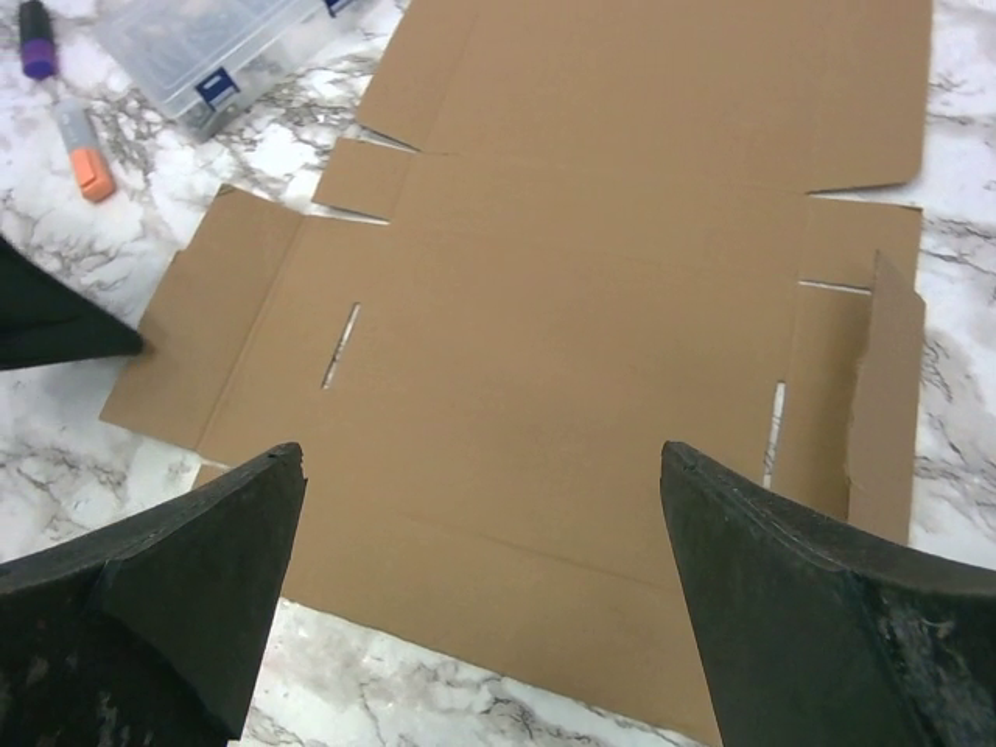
After a horizontal flip (left swapped with right), which half of the image would the part of the box at <203, 58> be in, left or right? Answer: right
If a tag for the gripper must sit beside it facing the narrow slit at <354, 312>, should it go on the gripper's left or right side? Answer: left
If the narrow slit switched sides relative to the gripper, would it end up on the camera's left? Answer: no
To protect a centred gripper from the box at <203, 58>, on which side should a bumper pad go, left or right? Answer: left
